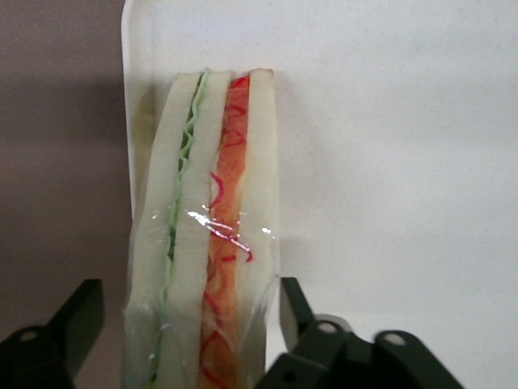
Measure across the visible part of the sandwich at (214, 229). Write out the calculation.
True span ≈ 5.6 cm
Edge pixels: (134, 226), (277, 232)
Apparent span = √((277 − 134)² + (232 − 226)²) = 143 px
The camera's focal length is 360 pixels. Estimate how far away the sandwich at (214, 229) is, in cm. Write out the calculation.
Distance = focal length × true span / apparent span = 360 × 5.6 / 143 = 14.1 cm
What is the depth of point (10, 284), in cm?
22.5
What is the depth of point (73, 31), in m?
0.177
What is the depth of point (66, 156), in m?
0.197
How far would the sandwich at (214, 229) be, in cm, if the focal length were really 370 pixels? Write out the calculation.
Distance = focal length × true span / apparent span = 370 × 5.6 / 143 = 14.5 cm
